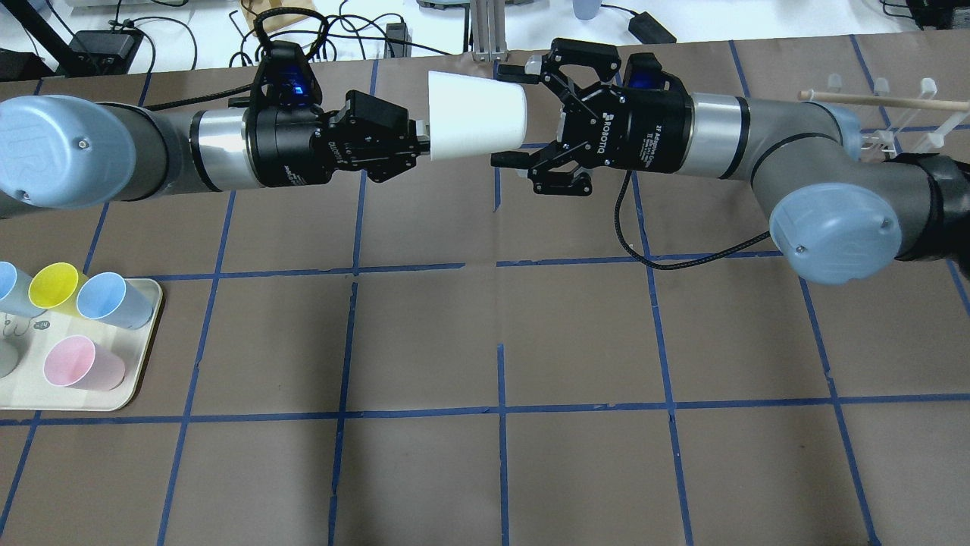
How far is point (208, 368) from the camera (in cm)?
83.6
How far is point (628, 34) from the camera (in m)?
1.177
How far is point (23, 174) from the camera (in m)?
0.351
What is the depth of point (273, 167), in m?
0.476
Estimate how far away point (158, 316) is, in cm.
87.0
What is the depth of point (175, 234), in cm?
94.4
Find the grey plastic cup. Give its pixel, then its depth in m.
(10, 348), 0.852 m
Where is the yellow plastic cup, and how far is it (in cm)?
(54, 287), 85.5 cm
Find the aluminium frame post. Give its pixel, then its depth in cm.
(488, 16), 97.0 cm
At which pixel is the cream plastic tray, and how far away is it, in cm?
(29, 387), 83.5 cm
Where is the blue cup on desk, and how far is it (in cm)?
(585, 10), 118.8 cm
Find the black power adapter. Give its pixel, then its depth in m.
(642, 25), 1.168 m
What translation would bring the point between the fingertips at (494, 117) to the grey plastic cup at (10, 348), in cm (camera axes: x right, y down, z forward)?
-77.3, 26.9, 35.1
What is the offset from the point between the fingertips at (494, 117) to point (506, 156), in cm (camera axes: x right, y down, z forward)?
1.2, 3.1, 2.7
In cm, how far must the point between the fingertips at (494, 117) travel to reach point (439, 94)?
7.4
